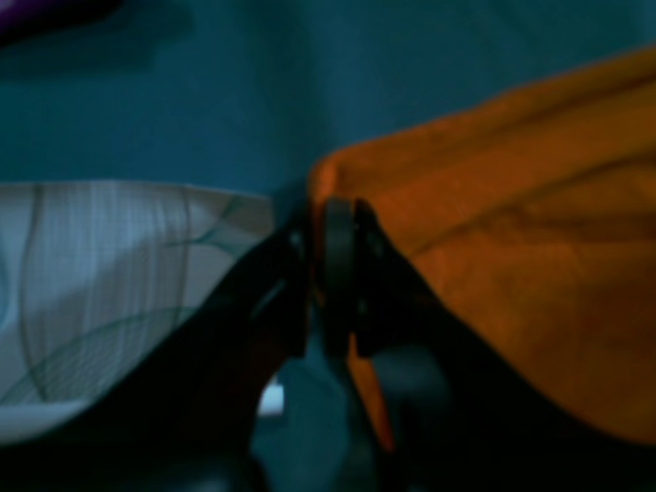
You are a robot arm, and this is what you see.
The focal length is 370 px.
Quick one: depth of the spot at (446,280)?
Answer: 6.1 inches
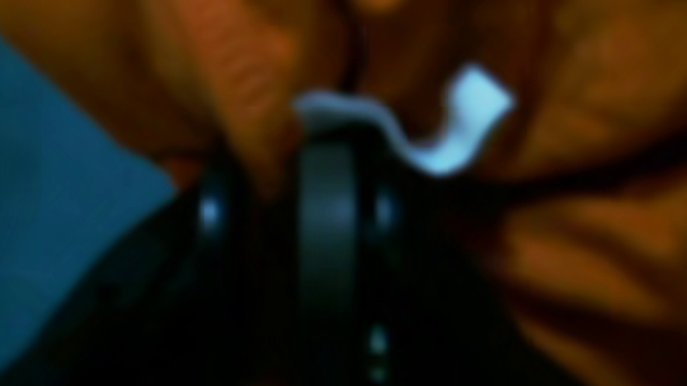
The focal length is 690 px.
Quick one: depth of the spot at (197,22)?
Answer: 4.1 inches
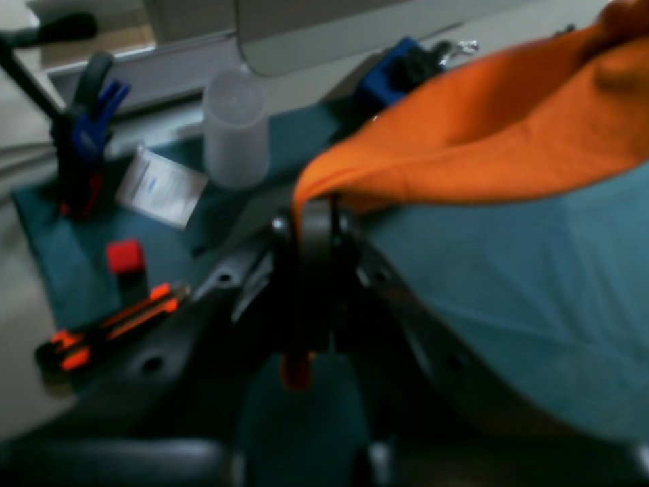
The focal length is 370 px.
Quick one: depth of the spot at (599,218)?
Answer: 20.8 inches
